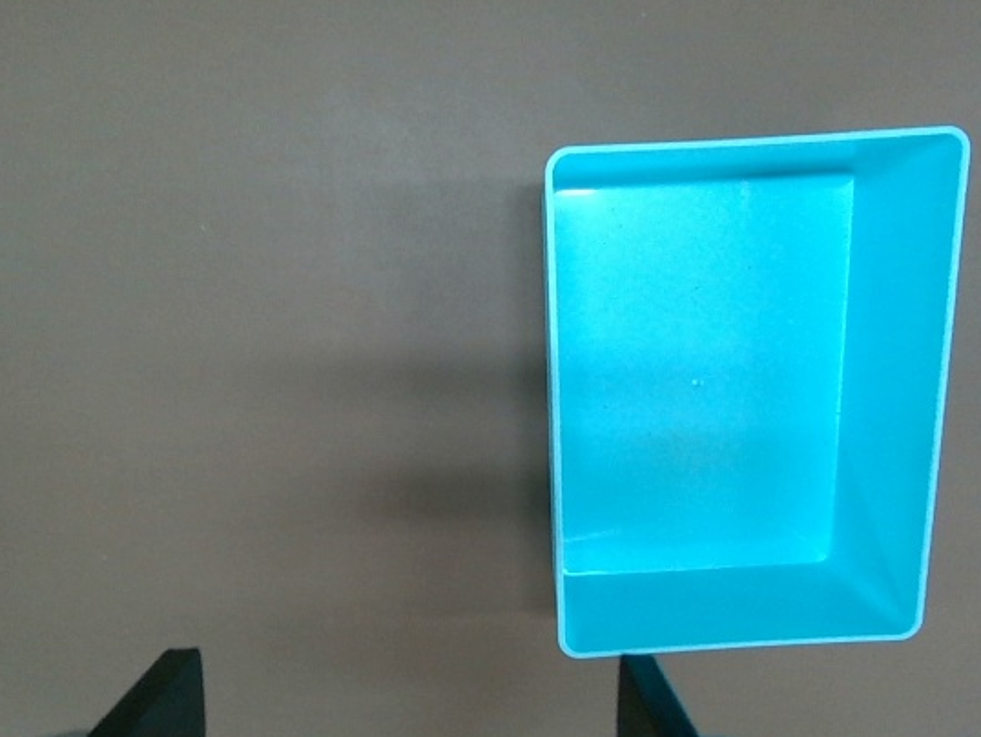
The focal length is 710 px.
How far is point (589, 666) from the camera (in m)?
0.575
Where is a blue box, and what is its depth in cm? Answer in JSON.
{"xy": [753, 289], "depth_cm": 51.3}
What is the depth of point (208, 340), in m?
0.517
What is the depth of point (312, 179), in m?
0.494
